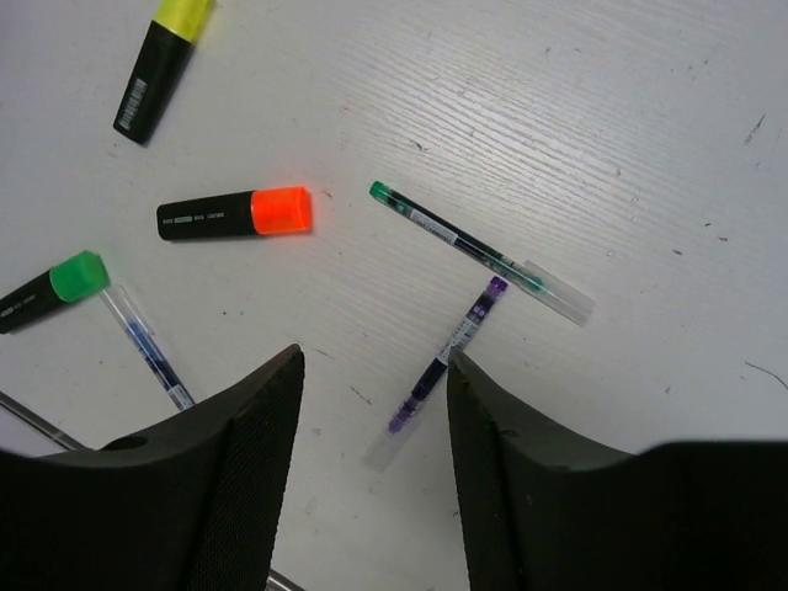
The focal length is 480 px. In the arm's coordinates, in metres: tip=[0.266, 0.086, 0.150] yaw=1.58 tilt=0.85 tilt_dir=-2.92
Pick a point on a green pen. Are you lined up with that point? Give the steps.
Green pen: pixel (474, 246)
Going straight down, the gripper lands at: (441, 315)
Gap right in the image ≈ 0.020 m
Gap up in the image ≈ 0.040 m
Image right, in the arm's axes = (cos(yaw), sin(yaw)) = (cos(1.58), sin(1.58)) = (-0.009, 1.000)
Image up, in the arm's axes = (-sin(yaw), cos(yaw)) = (-1.000, -0.009)
Move = gap right · image right + gap up · image up = 0.020 · (-0.009, 1.000) + 0.040 · (-1.000, -0.009) = (-0.040, 0.020) m
New position = tip + move = (0.266, 0.086) + (-0.040, 0.020) = (0.226, 0.106) m
Distance to move = √((-0.040)² + 0.020²) = 0.045 m
Lined up (within 0.02 m)? 0.045 ≥ 0.02, so no
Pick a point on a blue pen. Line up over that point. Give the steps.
Blue pen: pixel (145, 345)
Going straight down, the gripper lands at: (441, 315)
Gap right in the image ≈ -0.203 m
Gap up in the image ≈ -0.025 m
Image right, in the arm's axes = (cos(yaw), sin(yaw)) = (cos(1.58), sin(1.58)) = (-0.009, 1.000)
Image up, in the arm's axes = (-sin(yaw), cos(yaw)) = (-1.000, -0.009)
Move = gap right · image right + gap up · image up = -0.203 · (-0.009, 1.000) + (-0.025) · (-1.000, -0.009) = (0.027, -0.203) m
New position = tip + move = (0.266, 0.086) + (0.027, -0.203) = (0.293, -0.117) m
Distance to move = √(0.027² + (-0.203)²) = 0.205 m
Lined up before the move (within 0.02 m)? 0.205 ≥ 0.02, so no
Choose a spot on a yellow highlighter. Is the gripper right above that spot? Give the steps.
Yellow highlighter: pixel (160, 62)
Going straight down, the gripper lands at: (441, 315)
Gap right in the image ≈ -0.175 m
Gap up in the image ≈ 0.156 m
Image right, in the arm's axes = (cos(yaw), sin(yaw)) = (cos(1.58), sin(1.58)) = (-0.009, 1.000)
Image up, in the arm's axes = (-sin(yaw), cos(yaw)) = (-1.000, -0.009)
Move = gap right · image right + gap up · image up = -0.175 · (-0.009, 1.000) + 0.156 · (-1.000, -0.009) = (-0.154, -0.176) m
New position = tip + move = (0.266, 0.086) + (-0.154, -0.176) = (0.112, -0.090) m
Distance to move = √((-0.154)² + (-0.176)²) = 0.234 m
Lined up (within 0.02 m)? 0.234 ≥ 0.02, so no
